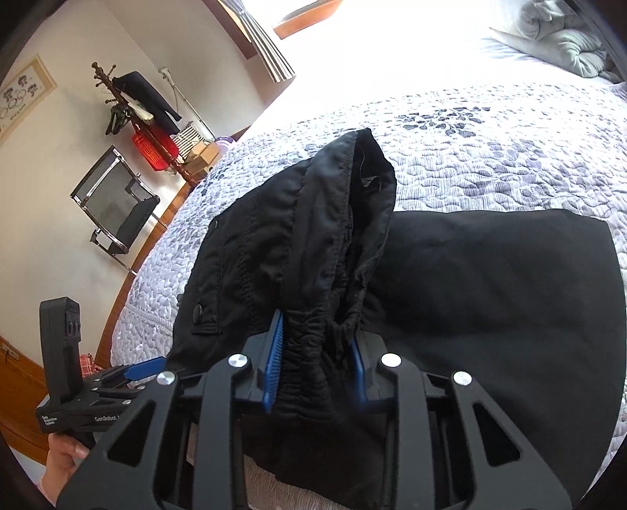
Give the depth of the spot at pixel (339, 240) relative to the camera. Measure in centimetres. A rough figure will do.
Maybe 11 centimetres.
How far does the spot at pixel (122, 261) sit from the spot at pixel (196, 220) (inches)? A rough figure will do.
Around 68 inches.
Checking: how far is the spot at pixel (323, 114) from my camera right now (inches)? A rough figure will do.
Estimated at 23 inches.
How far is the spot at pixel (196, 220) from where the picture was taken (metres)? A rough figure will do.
It's roughly 0.47 metres from the lens.
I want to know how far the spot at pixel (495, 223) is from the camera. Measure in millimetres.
The depth is 116 millimetres.
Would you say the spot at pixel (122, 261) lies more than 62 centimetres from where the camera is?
yes
